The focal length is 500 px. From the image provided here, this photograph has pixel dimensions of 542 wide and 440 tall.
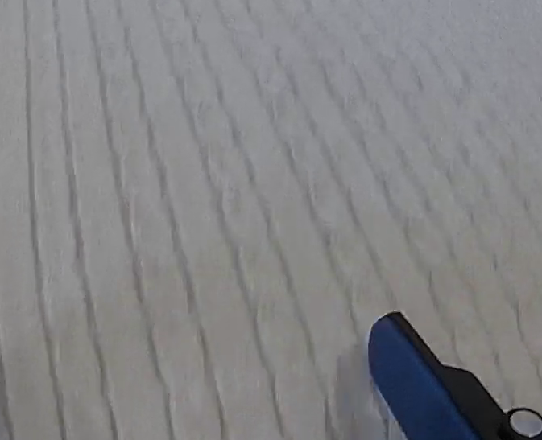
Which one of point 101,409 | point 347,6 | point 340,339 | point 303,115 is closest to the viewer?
point 101,409

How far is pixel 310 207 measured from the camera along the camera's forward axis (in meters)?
0.153

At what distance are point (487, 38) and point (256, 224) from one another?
0.169 m

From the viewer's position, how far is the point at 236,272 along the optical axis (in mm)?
138

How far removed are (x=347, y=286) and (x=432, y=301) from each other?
0.089 ft

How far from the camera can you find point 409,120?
0.181 metres

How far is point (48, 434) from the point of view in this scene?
10.6 cm

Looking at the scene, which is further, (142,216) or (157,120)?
(157,120)

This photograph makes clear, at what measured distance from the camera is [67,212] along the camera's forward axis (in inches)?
5.43

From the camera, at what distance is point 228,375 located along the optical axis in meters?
0.123

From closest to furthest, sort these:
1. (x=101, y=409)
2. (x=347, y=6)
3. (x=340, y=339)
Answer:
(x=101, y=409) → (x=340, y=339) → (x=347, y=6)

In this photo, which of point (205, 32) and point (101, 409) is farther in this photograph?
point (205, 32)

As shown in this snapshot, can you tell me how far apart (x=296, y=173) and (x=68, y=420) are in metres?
0.101

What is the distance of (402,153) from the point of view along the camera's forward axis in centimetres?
17.2

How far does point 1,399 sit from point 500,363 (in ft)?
0.459

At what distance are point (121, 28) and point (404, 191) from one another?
12.9 cm

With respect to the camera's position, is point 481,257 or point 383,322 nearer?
point 383,322

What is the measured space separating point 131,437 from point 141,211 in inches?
2.60

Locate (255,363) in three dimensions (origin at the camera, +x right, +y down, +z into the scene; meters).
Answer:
(-0.003, 0.037, 0.125)

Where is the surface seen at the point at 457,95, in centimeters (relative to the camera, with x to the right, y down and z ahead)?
(8.1, -5.0, 19.5)

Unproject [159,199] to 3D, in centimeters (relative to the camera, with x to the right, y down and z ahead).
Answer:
(-3.3, -0.6, 14.6)

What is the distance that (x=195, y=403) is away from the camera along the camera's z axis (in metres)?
0.118

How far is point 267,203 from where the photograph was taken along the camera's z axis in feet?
0.498
